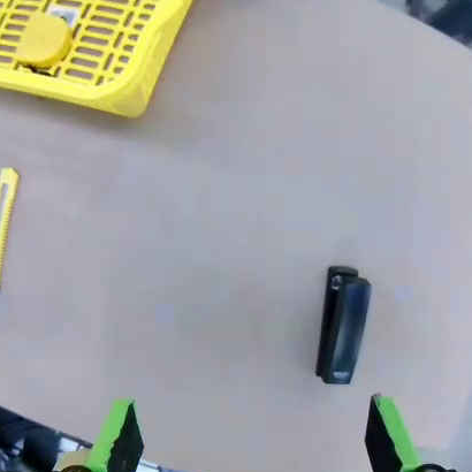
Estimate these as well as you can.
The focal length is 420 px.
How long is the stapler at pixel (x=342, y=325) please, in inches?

4.7 inches.

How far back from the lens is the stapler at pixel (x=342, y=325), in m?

0.387 metres.

